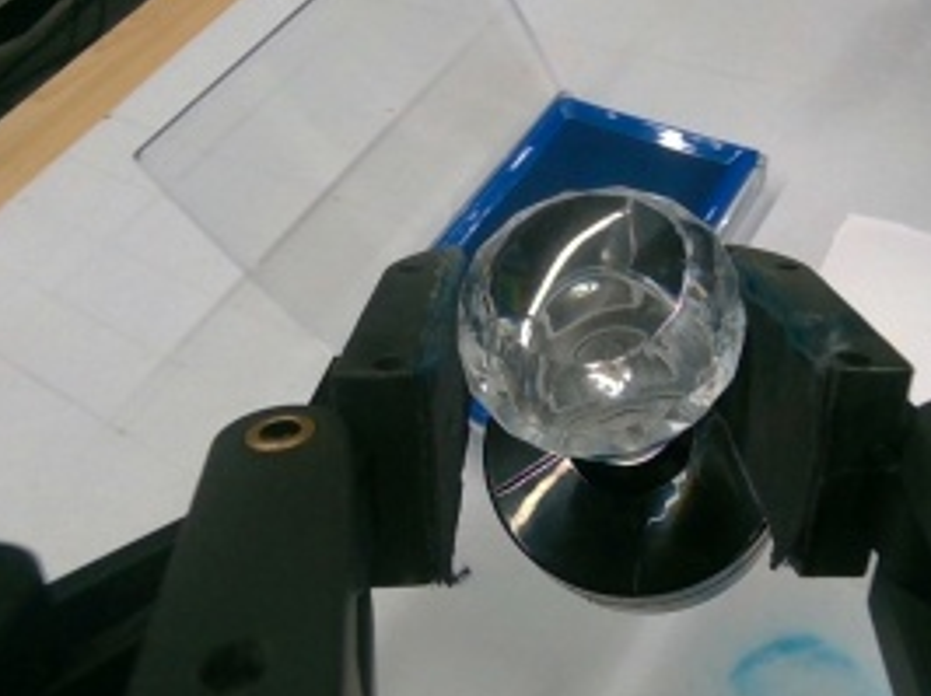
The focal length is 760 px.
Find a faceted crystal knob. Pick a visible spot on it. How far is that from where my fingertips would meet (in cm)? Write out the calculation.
Where the fingertips would meet: pixel (587, 328), depth ≈ 10.8 cm
Faceted crystal knob: pixel (600, 306), depth ≈ 9.5 cm
Ahead = object depth - fingertip depth = 9.5 - 10.8 = -1.3 cm
Right of the fingertips ≈ 0.1 cm
Down from the fingertips ≈ -0.2 cm
Distance = √(ahead² + right² + down²) = √((-1.3)² + 0.1² + (-0.2)²) = 1.3 cm
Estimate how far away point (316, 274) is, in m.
0.288
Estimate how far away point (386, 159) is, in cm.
27.9
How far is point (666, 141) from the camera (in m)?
0.275
